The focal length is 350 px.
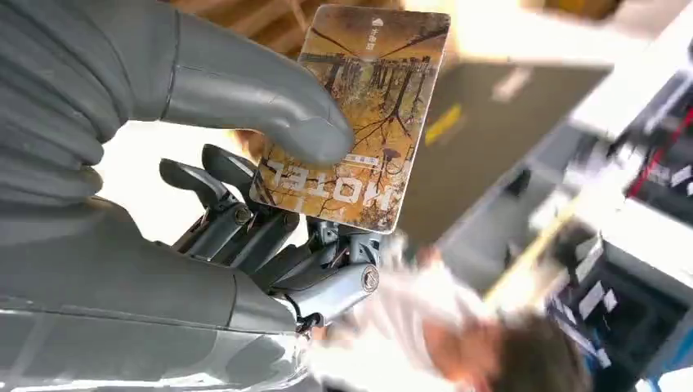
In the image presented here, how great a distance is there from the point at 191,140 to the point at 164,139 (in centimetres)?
2.8

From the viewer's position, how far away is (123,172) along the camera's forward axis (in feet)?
1.172

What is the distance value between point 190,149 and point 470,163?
33.0 cm

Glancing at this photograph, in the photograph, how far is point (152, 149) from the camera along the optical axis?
365 millimetres

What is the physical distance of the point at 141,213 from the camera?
397 mm

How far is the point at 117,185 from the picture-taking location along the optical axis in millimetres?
360

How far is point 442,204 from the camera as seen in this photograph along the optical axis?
409mm

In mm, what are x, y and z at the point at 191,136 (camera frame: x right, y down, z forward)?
(-171, -68, 387)

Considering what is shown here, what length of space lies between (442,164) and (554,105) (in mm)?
160

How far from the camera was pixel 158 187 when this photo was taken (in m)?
0.394

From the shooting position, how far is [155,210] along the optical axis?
0.408 meters

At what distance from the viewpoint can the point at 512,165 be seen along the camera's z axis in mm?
405

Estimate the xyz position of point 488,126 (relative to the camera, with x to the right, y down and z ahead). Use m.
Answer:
(0.189, -0.096, 0.472)

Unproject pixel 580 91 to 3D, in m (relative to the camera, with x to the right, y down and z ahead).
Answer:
(0.298, -0.137, 0.447)

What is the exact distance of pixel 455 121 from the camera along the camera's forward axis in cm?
51.2
